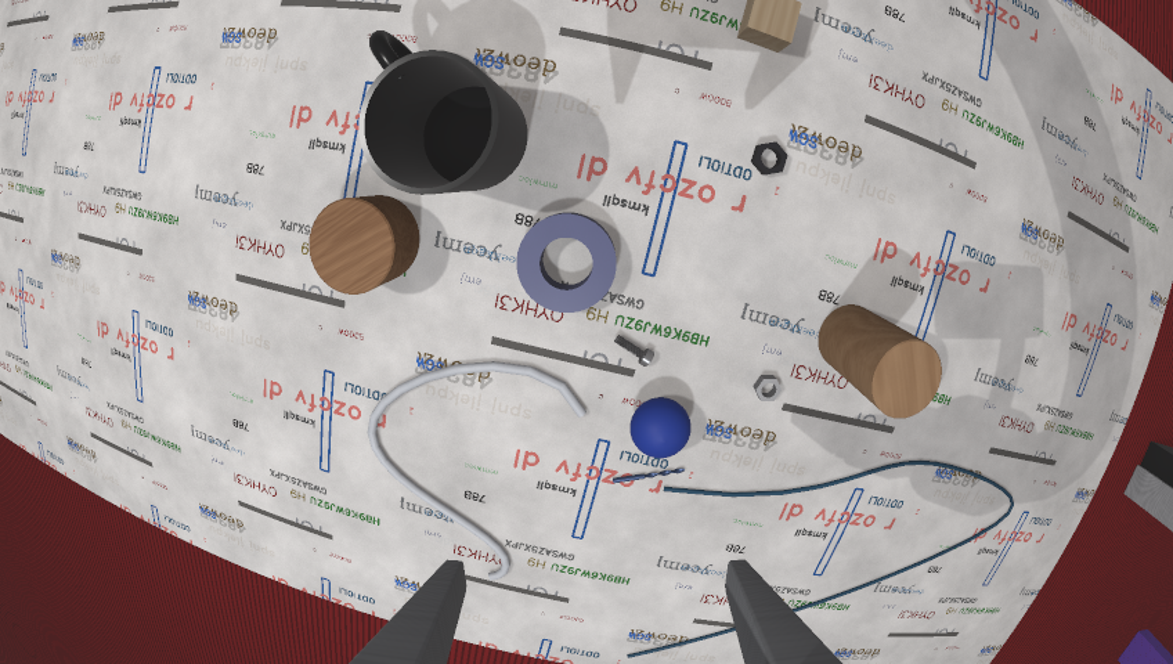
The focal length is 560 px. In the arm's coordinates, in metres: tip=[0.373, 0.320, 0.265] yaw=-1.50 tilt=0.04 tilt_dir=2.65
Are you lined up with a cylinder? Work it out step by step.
Cylinder: at (880, 360)
Going straight down, the gripper lands at: (604, 313)
Offset right in the picture ≈ 0.149 m
Offset up in the picture ≈ -0.004 m
Picture right, in the arm's axes = (cos(yaw), sin(yaw)) = (cos(-1.50), sin(-1.50)) = (0.071, -0.997)
Picture up, in the arm's axes = (-sin(yaw), cos(yaw)) = (0.997, 0.071)
Move = offset right · picture right + offset up · picture up = 0.149 · (0.071, -0.997) + (-0.004) · (0.997, 0.071) = (0.007, -0.149) m
Target = tip + move = (0.373, 0.320) + (0.007, -0.149) = (0.380, 0.171) m
Distance to move = √(0.007² + (-0.149)²) = 0.149 m
Lined up (within 0.02 m)? 0.149 ≥ 0.02, so no
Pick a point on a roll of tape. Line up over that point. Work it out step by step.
Roll of tape: at (559, 291)
Going straight down, the gripper lands at: (604, 313)
Offset right in the picture ≈ -0.027 m
Offset up in the picture ≈ 0.018 m
Picture right, in the arm's axes = (cos(yaw), sin(yaw)) = (cos(-1.50), sin(-1.50)) = (0.071, -0.997)
Picture up, in the arm's axes = (-sin(yaw), cos(yaw)) = (0.997, 0.071)
Move = offset right · picture right + offset up · picture up = -0.027 · (0.071, -0.997) + 0.018 · (0.997, 0.071) = (0.016, 0.028) m
Target = tip + move = (0.373, 0.320) + (0.016, 0.028) = (0.389, 0.348) m
Distance to move = √(0.016² + 0.028²) = 0.032 m
Lined up already (within 0.02 m)? 0.032 ≥ 0.02, so no
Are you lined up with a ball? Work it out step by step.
Ball: at (660, 428)
Going straight down, the gripper lands at: (604, 313)
Offset right in the picture ≈ 0.036 m
Offset up in the picture ≈ -0.063 m
Picture right, in the arm's axes = (cos(yaw), sin(yaw)) = (cos(-1.50), sin(-1.50)) = (0.071, -0.997)
Picture up, in the arm's axes = (-sin(yaw), cos(yaw)) = (0.997, 0.071)
Move = offset right · picture right + offset up · picture up = 0.036 · (0.071, -0.997) + (-0.063) · (0.997, 0.071) = (-0.060, -0.040) m
Target = tip + move = (0.373, 0.320) + (-0.060, -0.040) = (0.313, 0.280) m
Distance to move = √((-0.060)² + (-0.040)²) = 0.072 m
Lined up (within 0.02 m)? 0.072 ≥ 0.02, so no
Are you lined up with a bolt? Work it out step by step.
Bolt: at (636, 352)
Going straight down, the gripper lands at: (604, 313)
Offset right in the picture ≈ 0.021 m
Offset up in the picture ≈ -0.024 m
Picture right, in the arm's axes = (cos(yaw), sin(yaw)) = (cos(-1.50), sin(-1.50)) = (0.071, -0.997)
Picture up, in the arm's axes = (-sin(yaw), cos(yaw)) = (0.997, 0.071)
Move = offset right · picture right + offset up · picture up = 0.021 · (0.071, -0.997) + (-0.024) · (0.997, 0.071) = (-0.022, -0.023) m
Target = tip + move = (0.373, 0.320) + (-0.022, -0.023) = (0.351, 0.297) m
Distance to move = √((-0.022)² + (-0.023)²) = 0.032 m
Lined up (within 0.02 m)? 0.032 ≥ 0.02, so no
